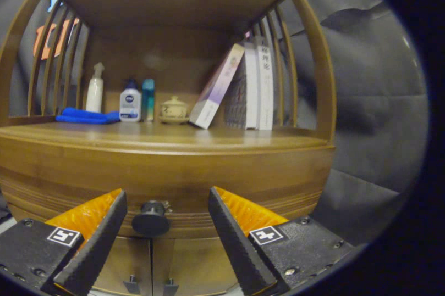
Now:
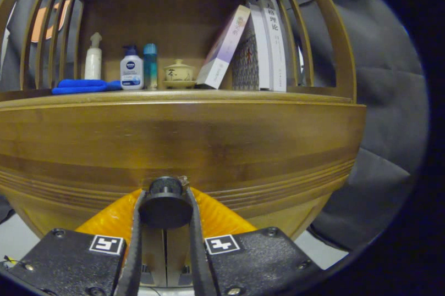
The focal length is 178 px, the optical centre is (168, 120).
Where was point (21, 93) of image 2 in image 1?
[28, 119]
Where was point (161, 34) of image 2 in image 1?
[160, 66]
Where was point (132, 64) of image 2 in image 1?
[131, 98]
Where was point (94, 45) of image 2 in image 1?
[97, 75]
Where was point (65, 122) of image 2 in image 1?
[73, 160]
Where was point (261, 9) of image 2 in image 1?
[255, 46]
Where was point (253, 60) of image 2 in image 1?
[243, 100]
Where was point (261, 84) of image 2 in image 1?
[247, 124]
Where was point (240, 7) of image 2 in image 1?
[235, 46]
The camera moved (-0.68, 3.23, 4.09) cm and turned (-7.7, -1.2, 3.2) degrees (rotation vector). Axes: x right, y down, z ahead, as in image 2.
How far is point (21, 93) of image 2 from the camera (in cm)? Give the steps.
In image 1: (28, 119)
Lens distortion: too large to triangulate
Depth ≈ 23.8 cm
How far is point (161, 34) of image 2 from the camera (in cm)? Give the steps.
In image 1: (160, 66)
Lens distortion: too large to triangulate
Depth ≈ 44.9 cm
